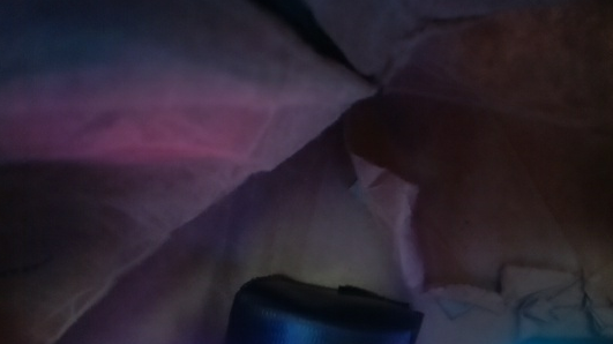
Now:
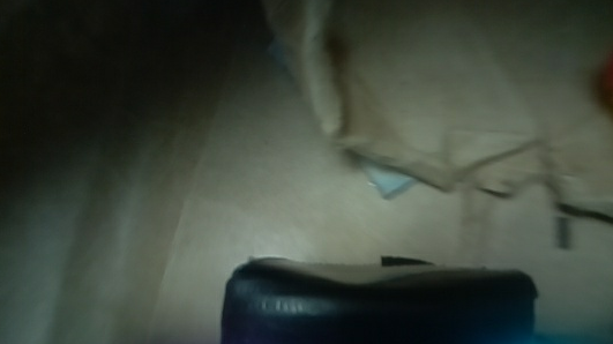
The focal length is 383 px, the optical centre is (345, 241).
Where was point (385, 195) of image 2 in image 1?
[450, 317]
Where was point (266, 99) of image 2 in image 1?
[348, 233]
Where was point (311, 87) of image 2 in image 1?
[400, 253]
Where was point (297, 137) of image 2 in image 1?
[375, 266]
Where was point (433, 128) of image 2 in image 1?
[490, 262]
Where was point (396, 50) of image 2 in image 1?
[460, 194]
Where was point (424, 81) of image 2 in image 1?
[483, 221]
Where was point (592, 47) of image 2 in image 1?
out of view
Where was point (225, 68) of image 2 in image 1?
[313, 205]
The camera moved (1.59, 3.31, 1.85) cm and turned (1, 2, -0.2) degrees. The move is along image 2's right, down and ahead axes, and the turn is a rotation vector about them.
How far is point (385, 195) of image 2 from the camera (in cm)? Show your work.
In image 1: (450, 317)
Lens distortion: small
With the camera's turn undone = (450, 317) rotated by (-1, -2, 0.2) degrees = (436, 324)
Parallax in y = 324 − 195 = 129 px
Pixels from centre = 324 − 241 = 83 px
Depth = (focal length × move down − pixels from centre × move ahead) / parallax = (383 × 3.31 − 83 × 1.85) / 129 = (1267.73 − 153.55) / 129 = 1114.18 / 129 = 8.6 cm
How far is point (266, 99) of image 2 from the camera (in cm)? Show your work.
In image 1: (348, 233)
Lens distortion: small
With the camera's turn undone = (348, 233) rotated by (-1, -2, 0.2) degrees = (335, 240)
Parallax in y = 240 − 99 = 141 px
Pixels from centre = 240 − 241 = -1 px
Depth = (focal length × move down − pixels from centre × move ahead) / parallax = (383 × 3.31 − (-1) × 1.85) / 141 = (1267.73 − (-1.85)) / 141 = 1269.58 / 141 = 9.0 cm
